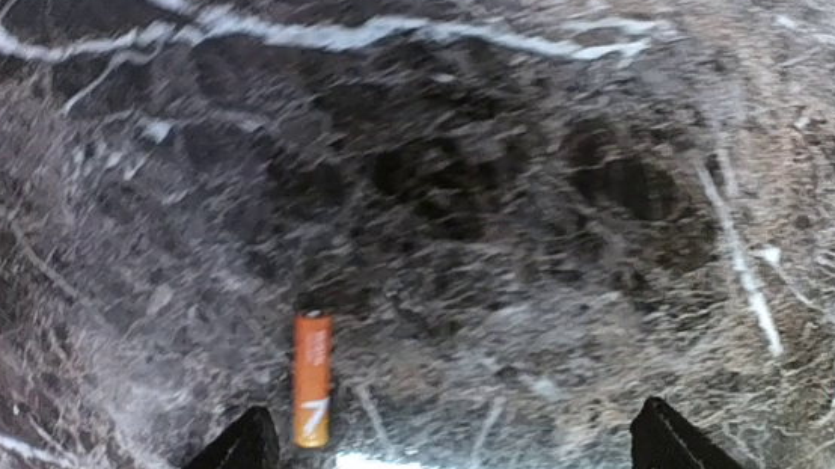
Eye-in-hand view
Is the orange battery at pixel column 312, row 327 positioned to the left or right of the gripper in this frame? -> left
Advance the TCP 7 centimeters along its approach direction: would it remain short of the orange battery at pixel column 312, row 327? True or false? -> false
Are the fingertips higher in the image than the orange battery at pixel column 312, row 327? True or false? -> false
